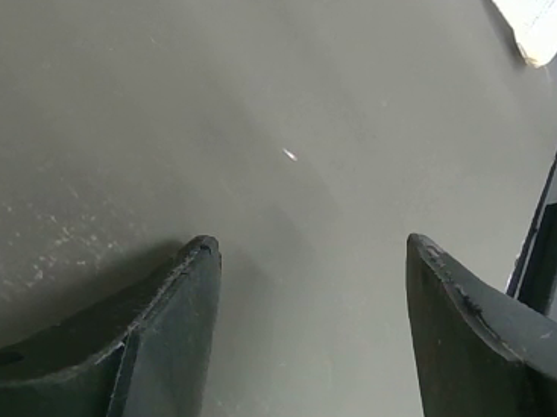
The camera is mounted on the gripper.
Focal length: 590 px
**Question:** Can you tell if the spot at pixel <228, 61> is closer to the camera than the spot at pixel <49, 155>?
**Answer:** no

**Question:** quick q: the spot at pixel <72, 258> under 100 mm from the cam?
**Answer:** no

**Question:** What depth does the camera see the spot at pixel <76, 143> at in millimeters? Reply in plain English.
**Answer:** In this image, the depth of the spot at pixel <76, 143> is roughly 137 mm.

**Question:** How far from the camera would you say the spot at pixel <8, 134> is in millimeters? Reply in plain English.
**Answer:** From the lens, the spot at pixel <8, 134> is about 127 mm away.

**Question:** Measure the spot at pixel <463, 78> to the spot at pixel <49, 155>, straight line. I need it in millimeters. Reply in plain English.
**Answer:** Between the spot at pixel <463, 78> and the spot at pixel <49, 155>, the distance is 190 mm.

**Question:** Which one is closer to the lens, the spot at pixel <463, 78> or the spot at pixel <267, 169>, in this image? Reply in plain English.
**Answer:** Between the spot at pixel <463, 78> and the spot at pixel <267, 169>, the one that comes first in depth is the spot at pixel <267, 169>.

